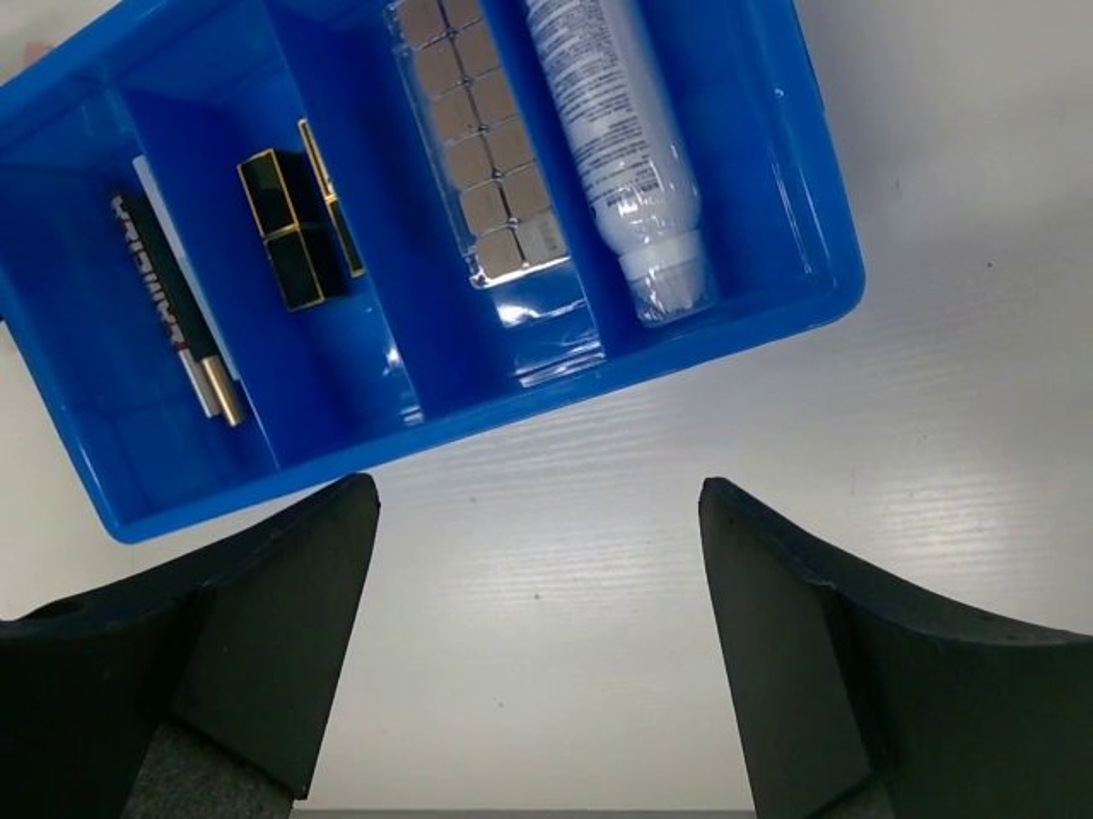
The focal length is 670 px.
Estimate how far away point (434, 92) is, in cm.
28.9
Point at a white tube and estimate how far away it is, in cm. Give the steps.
Location: (598, 58)
Edge pixels: (578, 168), (677, 135)
Apparent size = sqrt((677 - 578)^2 + (168 - 135)^2) = 104 px
Actual size: about 4.0 cm
Distance = focal length * actual size / apparent size = 670 * 4.0 / 104 = 25.8 cm
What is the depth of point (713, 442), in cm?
31.3
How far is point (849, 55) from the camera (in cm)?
26.1
